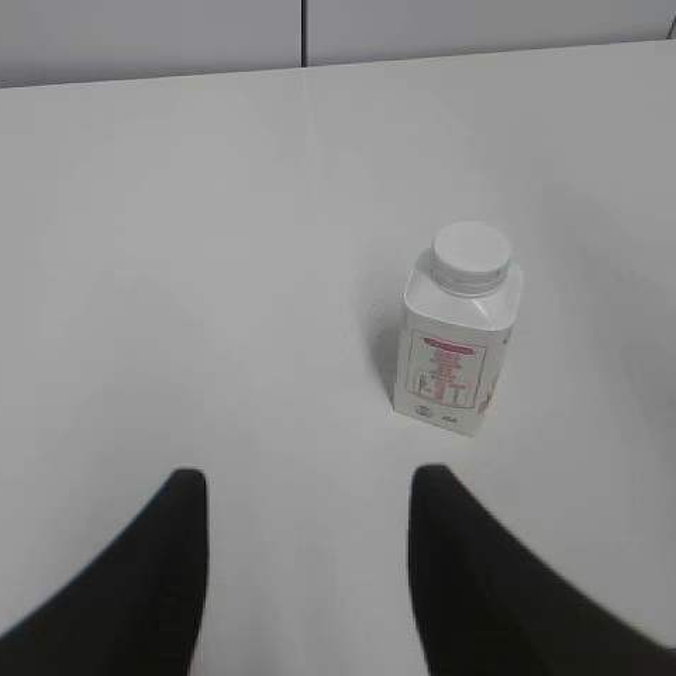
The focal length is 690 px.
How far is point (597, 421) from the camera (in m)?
0.412
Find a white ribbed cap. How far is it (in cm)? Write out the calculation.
Pixel: (471, 252)
Opposite edges: (431, 258), (510, 258)
Size in the image = 510 - 431 = 79 px
Real size ≈ 3.8 cm
Depth = focal length * real size / size in the image = 690 * 3.8 / 79 = 33.2 cm
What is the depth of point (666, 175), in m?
0.572
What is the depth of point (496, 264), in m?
0.334
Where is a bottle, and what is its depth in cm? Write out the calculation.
Pixel: (465, 285)
Opposite edges: (404, 308), (509, 339)
Size in the image = sqrt((509 - 404)^2 + (339 - 308)^2) = 109 px
Real size ≈ 5.4 cm
Depth = focal length * real size / size in the image = 690 * 5.4 / 109 = 34.2 cm
